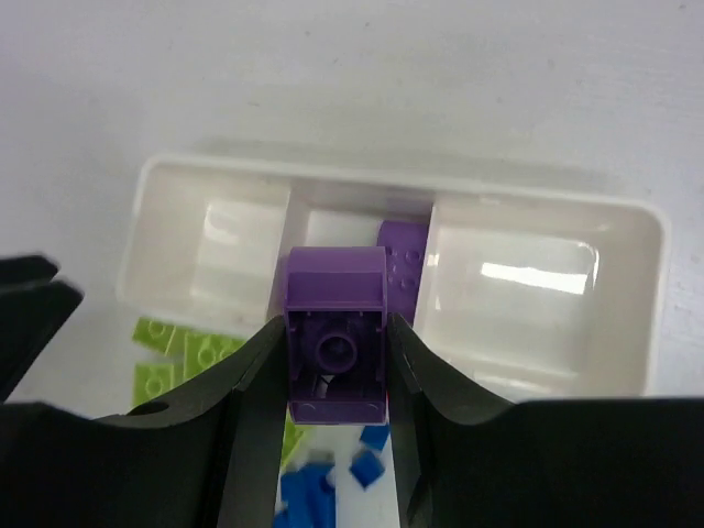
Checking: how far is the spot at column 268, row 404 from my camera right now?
10.4 centimetres

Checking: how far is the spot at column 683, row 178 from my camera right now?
24.5 centimetres

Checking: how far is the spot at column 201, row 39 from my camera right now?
34.0 centimetres

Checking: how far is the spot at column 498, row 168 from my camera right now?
27.1 centimetres

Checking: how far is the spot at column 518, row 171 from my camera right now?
26.8 centimetres

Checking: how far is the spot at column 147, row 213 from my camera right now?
26.5 centimetres

